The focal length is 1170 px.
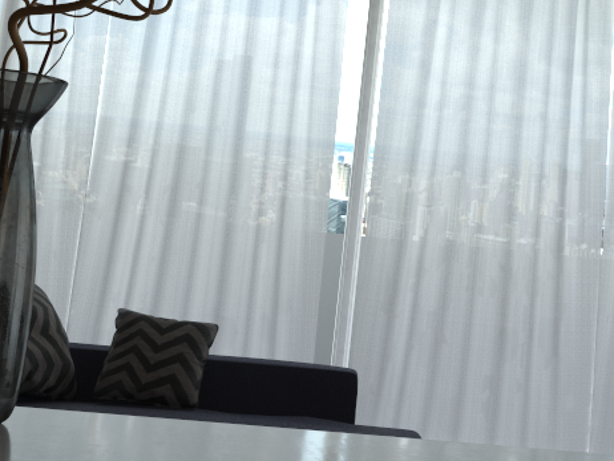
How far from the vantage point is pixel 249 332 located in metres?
5.51

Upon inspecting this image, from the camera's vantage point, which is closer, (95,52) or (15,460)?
(15,460)

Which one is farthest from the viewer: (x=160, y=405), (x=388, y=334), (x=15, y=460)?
(x=388, y=334)

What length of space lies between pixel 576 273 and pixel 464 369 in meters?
0.69

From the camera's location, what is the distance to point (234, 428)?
4.29 ft

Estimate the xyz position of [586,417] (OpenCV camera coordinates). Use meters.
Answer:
(1.29, 0.86, 5.45)

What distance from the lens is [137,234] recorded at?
553 centimetres

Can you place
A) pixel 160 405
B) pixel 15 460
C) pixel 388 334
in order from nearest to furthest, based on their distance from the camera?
pixel 15 460
pixel 160 405
pixel 388 334

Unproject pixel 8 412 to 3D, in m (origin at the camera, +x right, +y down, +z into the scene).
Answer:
(-0.62, 0.37, 2.64)

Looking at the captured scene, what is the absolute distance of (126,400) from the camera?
4.69 meters

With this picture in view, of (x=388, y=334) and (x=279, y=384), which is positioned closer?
(x=279, y=384)

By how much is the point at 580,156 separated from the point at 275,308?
1583mm

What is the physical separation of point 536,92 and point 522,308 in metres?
1.02

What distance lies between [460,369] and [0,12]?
2.71 metres

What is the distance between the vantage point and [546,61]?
5.47m

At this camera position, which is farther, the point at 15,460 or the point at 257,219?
the point at 257,219

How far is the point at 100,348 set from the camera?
4904 mm

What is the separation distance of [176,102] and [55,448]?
4.58 metres

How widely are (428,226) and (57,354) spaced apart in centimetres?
176

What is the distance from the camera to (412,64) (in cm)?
554

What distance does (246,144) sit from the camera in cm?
554

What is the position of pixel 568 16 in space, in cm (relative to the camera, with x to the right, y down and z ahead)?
(125, -102, 546)

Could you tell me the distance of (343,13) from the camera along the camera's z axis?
555 cm
